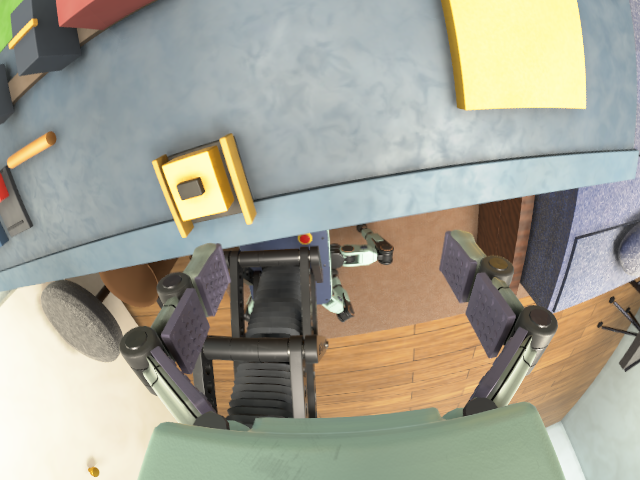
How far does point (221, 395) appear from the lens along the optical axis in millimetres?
2020

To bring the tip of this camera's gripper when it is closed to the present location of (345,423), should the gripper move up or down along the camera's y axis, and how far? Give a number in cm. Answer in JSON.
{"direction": "down", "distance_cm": 2.8}

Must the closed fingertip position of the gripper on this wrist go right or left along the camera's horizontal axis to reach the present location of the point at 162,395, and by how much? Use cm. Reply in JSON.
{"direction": "left", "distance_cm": 5.3}

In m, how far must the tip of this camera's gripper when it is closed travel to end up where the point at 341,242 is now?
1.172

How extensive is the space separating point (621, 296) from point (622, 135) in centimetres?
255.8

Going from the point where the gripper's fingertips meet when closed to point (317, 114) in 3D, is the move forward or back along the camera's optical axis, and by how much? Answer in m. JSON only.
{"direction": "forward", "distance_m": 0.190}

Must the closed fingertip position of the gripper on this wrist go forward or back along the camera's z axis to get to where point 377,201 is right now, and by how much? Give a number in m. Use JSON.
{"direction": "forward", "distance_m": 0.235}

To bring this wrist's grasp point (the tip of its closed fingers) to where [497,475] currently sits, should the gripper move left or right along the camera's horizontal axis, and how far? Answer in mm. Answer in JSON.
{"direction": "right", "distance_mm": 22}

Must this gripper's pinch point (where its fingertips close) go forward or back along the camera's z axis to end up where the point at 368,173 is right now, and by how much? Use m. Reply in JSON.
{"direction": "forward", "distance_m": 0.227}

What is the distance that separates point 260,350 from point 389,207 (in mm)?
319

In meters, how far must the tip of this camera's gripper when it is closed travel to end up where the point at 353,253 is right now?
0.903

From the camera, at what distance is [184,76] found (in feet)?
0.984

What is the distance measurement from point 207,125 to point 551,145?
488mm

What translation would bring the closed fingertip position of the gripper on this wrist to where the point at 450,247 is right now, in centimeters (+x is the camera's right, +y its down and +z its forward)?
(5.3, -0.4, -1.3)

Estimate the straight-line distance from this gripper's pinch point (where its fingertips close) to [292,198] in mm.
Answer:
245

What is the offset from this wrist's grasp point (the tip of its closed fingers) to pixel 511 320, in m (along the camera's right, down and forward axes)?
(0.056, 0.019, -0.059)

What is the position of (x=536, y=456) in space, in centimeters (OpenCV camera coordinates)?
(3.7, 3.7, 3.1)

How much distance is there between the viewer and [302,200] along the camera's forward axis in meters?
0.375

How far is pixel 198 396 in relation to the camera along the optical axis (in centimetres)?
6.5

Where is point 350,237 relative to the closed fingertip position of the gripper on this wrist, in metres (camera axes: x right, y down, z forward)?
(0.127, -0.019, 1.156)
